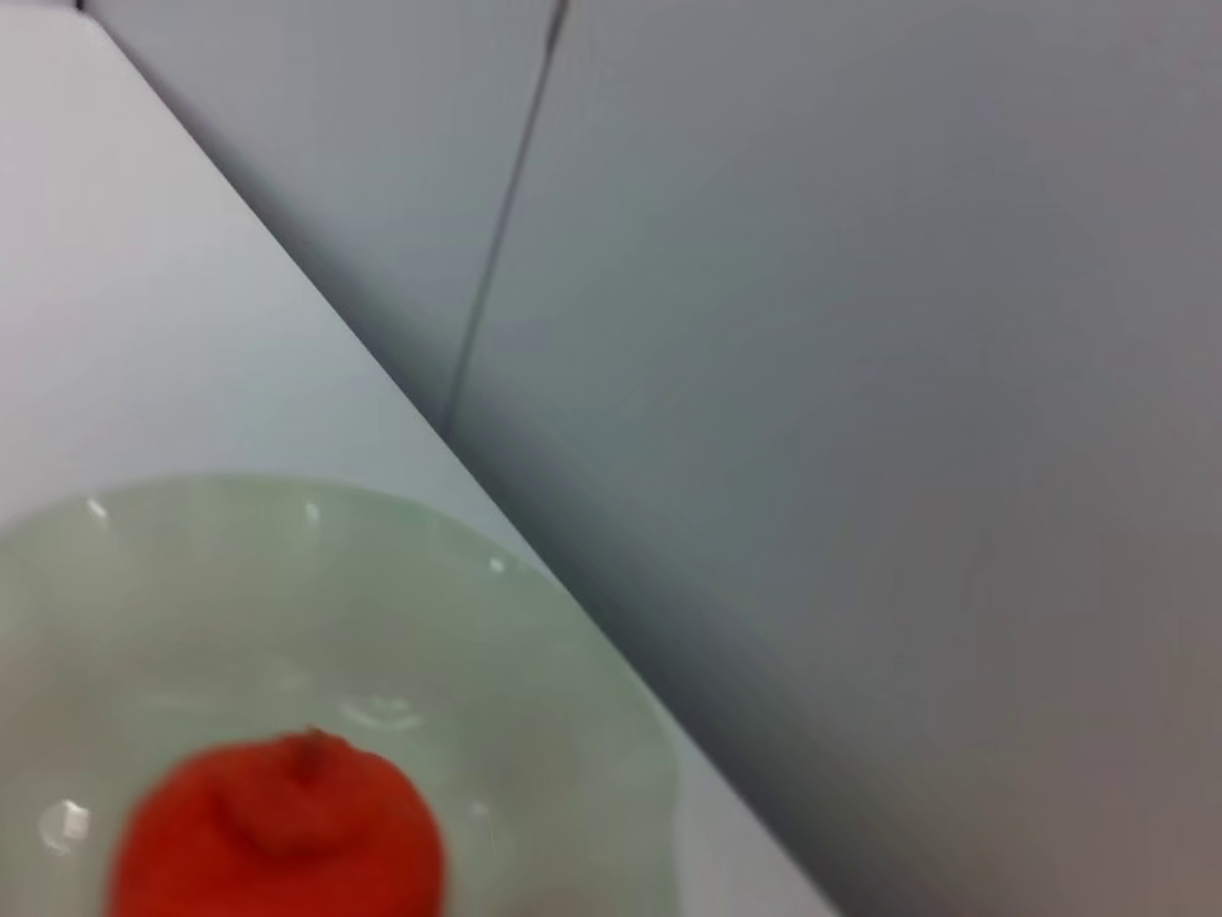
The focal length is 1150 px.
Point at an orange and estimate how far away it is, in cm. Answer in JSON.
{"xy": [277, 831], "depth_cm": 27.6}
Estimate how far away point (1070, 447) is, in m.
0.33
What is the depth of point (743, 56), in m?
0.38
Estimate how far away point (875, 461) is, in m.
0.38
